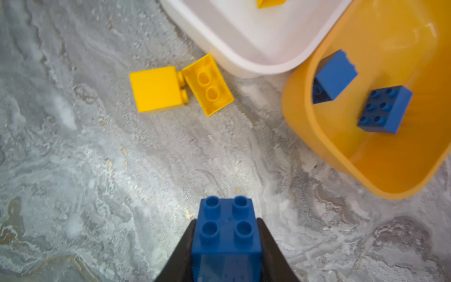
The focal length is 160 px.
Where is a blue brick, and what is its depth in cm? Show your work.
Position in the image: (226, 250)
Endpoints: (193, 239), (259, 239)
Size in the image = 259 - 193 = 66 px
Actual size ≈ 3.2 cm
Distance from the camera = focal length × actual size / size in the image = 160 × 3.2 / 66 = 7.8 cm
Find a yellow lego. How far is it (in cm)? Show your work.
Position in the image: (201, 73)
Endpoints: (193, 94), (222, 76)
Size in the image = √((222 - 193)² + (94 - 76)²) = 34 px
Actual size ≈ 3.2 cm
Distance from the camera = focal length × actual size / size in the image = 160 × 3.2 / 34 = 15.1 cm
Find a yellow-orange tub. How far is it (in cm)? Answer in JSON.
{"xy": [392, 35], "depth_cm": 20.2}
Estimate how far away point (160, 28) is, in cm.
16.3
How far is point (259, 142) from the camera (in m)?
0.19
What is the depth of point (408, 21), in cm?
20.3
